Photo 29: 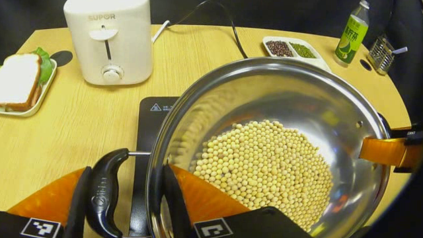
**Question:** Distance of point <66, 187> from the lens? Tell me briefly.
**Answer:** Measured from the camera, point <66, 187> is 0.100m away.

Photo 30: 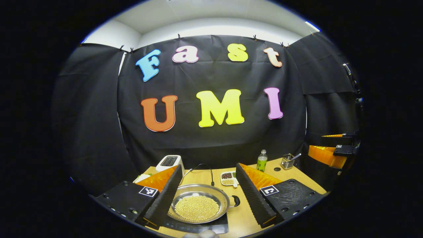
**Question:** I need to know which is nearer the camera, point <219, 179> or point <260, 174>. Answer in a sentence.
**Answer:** Of point <219, 179> and point <260, 174>, the shallower in depth is point <260, 174>.

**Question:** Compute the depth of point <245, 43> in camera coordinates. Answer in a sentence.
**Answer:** Relative to the camera, point <245, 43> sits at a depth of 0.688m.

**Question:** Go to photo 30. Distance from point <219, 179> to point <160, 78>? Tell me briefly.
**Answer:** distance from point <160, 78> to point <219, 179> is roughly 0.926m

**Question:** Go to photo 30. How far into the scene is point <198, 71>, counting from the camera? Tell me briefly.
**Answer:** From the lens, point <198, 71> is about 0.724m away.

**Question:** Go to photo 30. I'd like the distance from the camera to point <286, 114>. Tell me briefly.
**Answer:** Point <286, 114> appears at a camera distance of 0.726m.

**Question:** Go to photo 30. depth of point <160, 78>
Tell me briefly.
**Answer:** The range from the camera to point <160, 78> is 0.715m.

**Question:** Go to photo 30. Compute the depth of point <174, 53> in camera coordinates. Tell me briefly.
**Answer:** The distance between the lens and point <174, 53> is 0.691m.

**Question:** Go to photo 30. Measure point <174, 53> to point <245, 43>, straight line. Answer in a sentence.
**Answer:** In the real scene, point <174, 53> and point <245, 43> are separated by 0.651m, point to point.

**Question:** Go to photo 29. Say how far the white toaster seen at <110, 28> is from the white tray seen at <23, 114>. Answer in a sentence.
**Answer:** The distance separating the white toaster seen at <110, 28> and the white tray seen at <23, 114> is roughly 0.198m.

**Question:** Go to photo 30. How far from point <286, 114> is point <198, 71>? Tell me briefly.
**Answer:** From point <198, 71> to point <286, 114> it is 0.823m.

